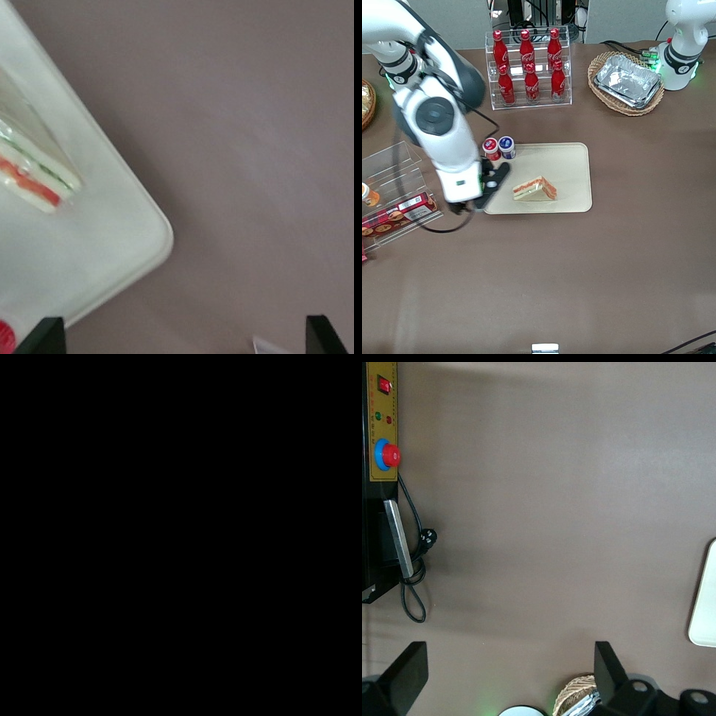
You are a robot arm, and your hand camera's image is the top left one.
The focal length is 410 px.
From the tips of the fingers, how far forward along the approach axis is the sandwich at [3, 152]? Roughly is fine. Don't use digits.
one hundred ninety-nine millimetres

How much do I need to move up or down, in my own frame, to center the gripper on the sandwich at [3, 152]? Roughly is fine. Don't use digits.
up: fifty-one millimetres

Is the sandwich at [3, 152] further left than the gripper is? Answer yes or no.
yes

